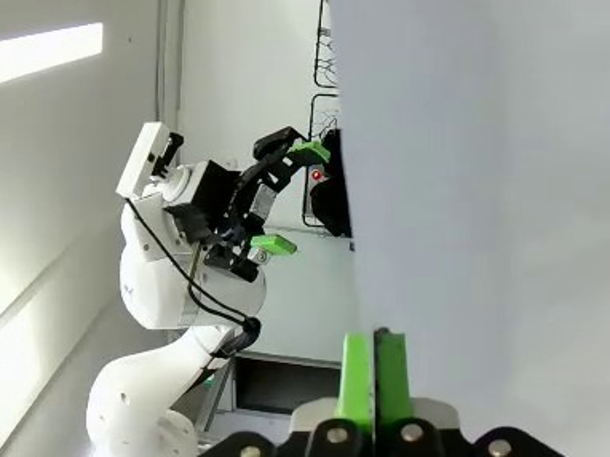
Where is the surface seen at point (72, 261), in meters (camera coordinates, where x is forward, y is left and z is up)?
(3.143, 1.341, -0.199)

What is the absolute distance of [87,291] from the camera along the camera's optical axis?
131.70 inches

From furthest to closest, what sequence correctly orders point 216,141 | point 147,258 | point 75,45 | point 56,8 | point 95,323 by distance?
point 216,141 → point 95,323 → point 75,45 → point 56,8 → point 147,258

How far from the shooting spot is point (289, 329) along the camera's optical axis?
5.253 m

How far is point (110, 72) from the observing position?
338.3cm

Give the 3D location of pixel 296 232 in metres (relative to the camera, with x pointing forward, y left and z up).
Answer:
(4.926, 0.077, -0.035)

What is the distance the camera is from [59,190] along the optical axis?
2963 millimetres

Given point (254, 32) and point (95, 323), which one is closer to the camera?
point (95, 323)

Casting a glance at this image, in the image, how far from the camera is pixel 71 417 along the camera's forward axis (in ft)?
10.399

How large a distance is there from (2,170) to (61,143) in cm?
55.7

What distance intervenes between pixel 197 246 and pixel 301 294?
4.555m

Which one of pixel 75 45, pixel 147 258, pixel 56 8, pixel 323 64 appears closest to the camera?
pixel 147 258

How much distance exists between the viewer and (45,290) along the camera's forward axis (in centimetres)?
284.9

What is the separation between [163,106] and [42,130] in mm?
1665

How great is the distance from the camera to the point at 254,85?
4365 mm

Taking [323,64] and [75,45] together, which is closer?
[75,45]

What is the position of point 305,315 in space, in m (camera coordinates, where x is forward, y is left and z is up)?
(5.183, 0.000, -0.787)

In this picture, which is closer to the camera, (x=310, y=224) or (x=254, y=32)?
(x=254, y=32)

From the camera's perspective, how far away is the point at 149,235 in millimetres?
588

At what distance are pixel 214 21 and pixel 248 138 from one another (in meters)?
0.959

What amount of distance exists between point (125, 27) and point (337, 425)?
3.808 metres

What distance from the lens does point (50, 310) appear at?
2907 mm

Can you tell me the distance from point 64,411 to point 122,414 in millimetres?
2702
